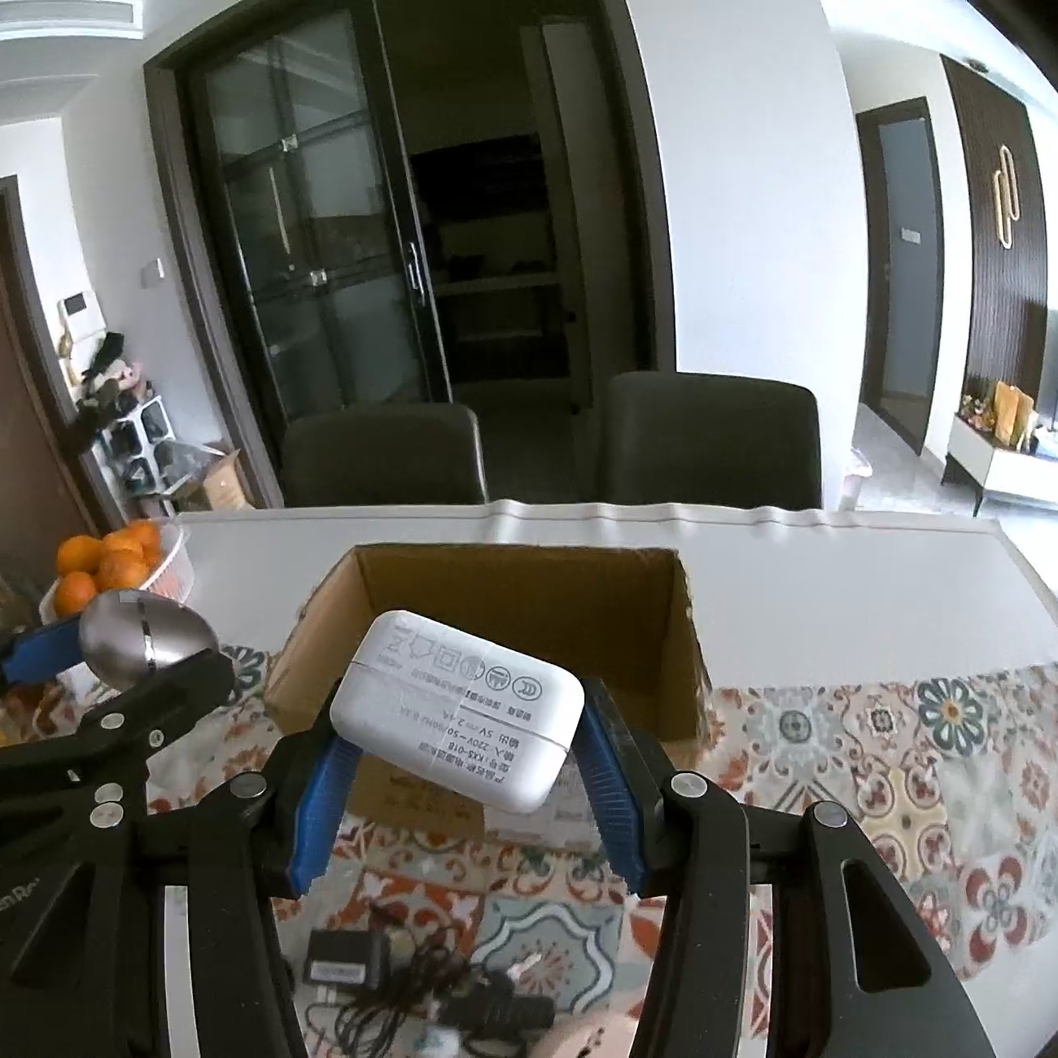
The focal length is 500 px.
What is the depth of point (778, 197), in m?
0.861
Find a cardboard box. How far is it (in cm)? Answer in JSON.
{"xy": [597, 611], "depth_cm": 33.6}
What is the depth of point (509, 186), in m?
2.457
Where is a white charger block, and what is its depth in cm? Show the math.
Location: (470, 714)
Opposite edges: (350, 663), (566, 754)
Size in the image = √((566 − 350)² + (754 − 663)²) = 234 px
Physical size ≈ 4.2 cm
Distance = focal length × physical size ÷ size in the image = 500 × 4.2 ÷ 234 = 9.0 cm
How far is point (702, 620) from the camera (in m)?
0.451
